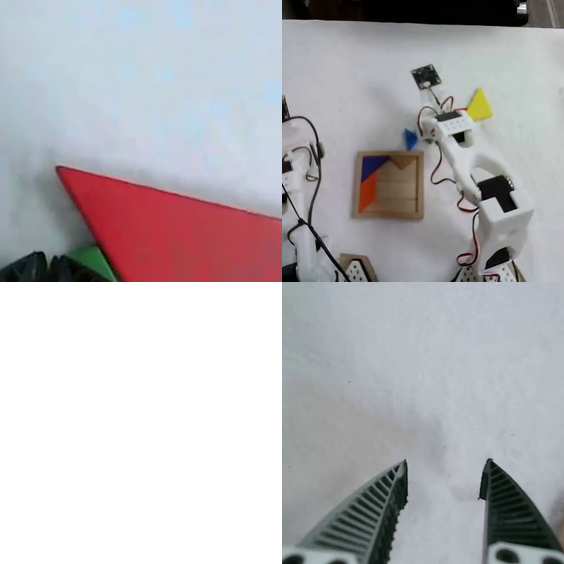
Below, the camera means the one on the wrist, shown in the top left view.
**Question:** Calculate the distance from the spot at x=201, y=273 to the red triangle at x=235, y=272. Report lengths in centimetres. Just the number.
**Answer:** 0.8

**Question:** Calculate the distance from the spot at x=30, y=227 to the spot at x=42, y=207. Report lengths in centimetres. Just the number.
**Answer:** 0.6

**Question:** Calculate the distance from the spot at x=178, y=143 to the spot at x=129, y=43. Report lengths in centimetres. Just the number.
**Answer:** 2.9

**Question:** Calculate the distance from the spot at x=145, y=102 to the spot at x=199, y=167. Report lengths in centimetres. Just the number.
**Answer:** 2.2

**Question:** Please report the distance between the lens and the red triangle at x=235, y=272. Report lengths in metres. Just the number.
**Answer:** 0.125

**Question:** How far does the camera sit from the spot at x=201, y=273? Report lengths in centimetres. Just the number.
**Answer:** 12.4

